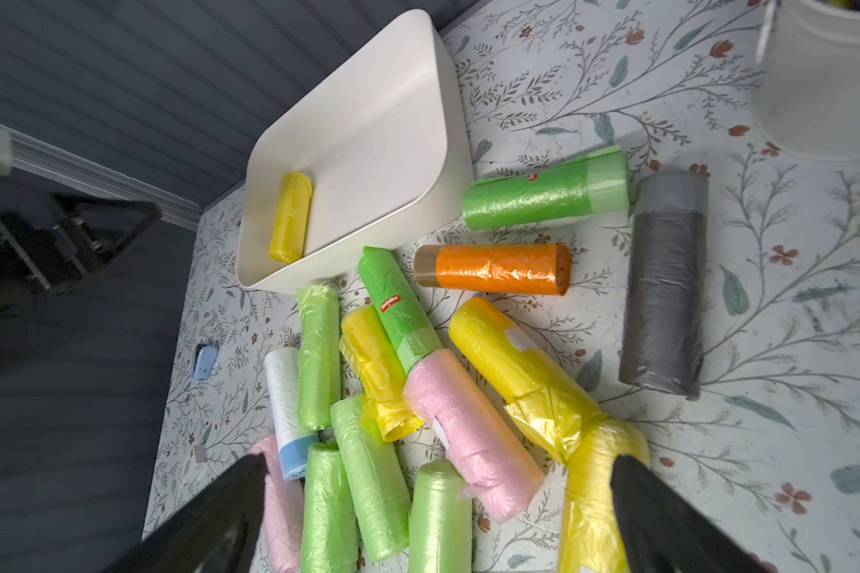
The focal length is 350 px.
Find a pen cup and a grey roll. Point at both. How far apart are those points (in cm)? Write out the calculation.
Pen cup: pixel (849, 78), depth ~ 18.4 cm
Grey roll: pixel (664, 283), depth ~ 23.8 cm
Offset across the image ~ 11.9 cm
Depth offset = 23.8 - 18.4 = 5.4 cm
Total distance = sqrt(offset across the image**2 + depth offset**2) = sqrt(11.9**2 + 5.4**2) = 13.1 cm
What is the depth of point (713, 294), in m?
0.253
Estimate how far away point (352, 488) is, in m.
0.328
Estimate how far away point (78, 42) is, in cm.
50.1
